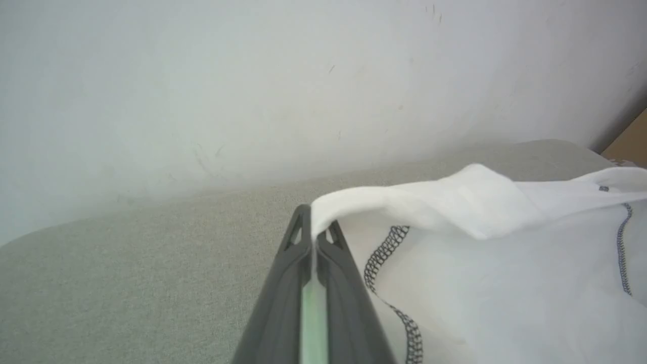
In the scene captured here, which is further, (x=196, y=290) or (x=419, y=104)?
(x=419, y=104)

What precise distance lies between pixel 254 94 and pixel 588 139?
3.407ft

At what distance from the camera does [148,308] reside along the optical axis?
23.0cm

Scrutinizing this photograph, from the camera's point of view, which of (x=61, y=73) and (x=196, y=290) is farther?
(x=61, y=73)

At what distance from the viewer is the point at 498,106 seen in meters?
0.554

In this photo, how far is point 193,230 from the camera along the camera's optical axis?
0.308 metres

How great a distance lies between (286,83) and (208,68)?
0.380ft

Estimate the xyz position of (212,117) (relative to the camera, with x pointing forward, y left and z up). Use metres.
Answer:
(0.404, 0.178, 0.097)

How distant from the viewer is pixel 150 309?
0.230 metres

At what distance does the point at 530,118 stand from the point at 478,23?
1.166ft

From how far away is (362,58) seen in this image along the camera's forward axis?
40.0 cm

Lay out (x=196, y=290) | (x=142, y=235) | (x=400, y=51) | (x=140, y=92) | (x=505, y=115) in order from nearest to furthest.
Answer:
(x=196, y=290) < (x=142, y=235) < (x=140, y=92) < (x=400, y=51) < (x=505, y=115)

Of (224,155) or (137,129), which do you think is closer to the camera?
(137,129)

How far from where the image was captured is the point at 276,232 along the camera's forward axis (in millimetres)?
308

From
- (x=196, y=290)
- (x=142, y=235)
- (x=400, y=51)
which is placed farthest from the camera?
(x=400, y=51)

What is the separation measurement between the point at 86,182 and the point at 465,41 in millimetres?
710

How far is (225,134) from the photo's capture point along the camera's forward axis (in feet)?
1.414

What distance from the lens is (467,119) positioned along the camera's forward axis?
55.4cm

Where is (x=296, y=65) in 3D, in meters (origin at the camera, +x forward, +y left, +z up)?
(0.382, 0.038, 0.172)

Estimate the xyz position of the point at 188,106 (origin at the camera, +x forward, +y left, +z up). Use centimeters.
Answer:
(38.3, 20.7, 10.8)

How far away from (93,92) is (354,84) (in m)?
0.391

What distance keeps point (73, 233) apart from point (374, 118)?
0.495 meters

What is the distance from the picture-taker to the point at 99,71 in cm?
32.1
